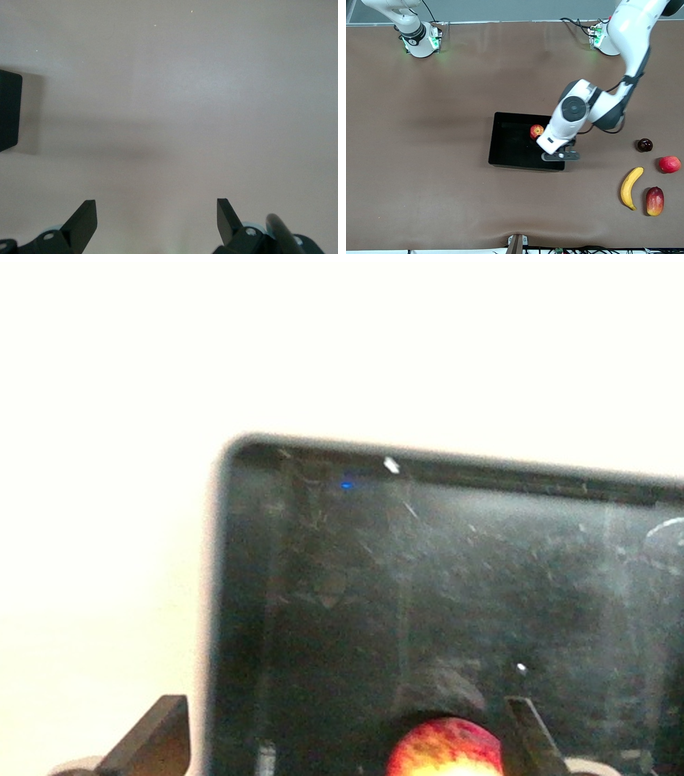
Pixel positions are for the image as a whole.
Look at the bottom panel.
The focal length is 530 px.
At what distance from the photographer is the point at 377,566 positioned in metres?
0.300

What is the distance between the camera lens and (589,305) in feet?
0.917

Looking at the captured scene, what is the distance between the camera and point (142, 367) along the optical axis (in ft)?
0.970

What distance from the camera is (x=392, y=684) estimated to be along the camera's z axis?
1.008 ft

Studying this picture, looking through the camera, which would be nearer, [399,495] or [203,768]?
[203,768]

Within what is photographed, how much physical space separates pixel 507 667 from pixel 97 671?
23.9cm

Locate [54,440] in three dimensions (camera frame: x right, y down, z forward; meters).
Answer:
(-0.158, -0.043, 0.302)

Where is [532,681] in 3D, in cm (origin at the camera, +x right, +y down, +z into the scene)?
(11.3, 9.5, 30.3)

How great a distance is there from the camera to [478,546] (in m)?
0.295

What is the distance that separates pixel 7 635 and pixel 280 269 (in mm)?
258

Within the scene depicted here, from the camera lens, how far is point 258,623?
300mm

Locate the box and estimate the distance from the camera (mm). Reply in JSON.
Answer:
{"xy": [217, 601], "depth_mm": 216}

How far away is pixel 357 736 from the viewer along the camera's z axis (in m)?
0.311

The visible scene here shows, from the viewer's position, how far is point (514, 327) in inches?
11.14

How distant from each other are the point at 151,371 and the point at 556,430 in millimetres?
225

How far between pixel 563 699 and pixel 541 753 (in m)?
0.212

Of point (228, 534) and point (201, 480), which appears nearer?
point (228, 534)

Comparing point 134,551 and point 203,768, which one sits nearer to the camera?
point 203,768
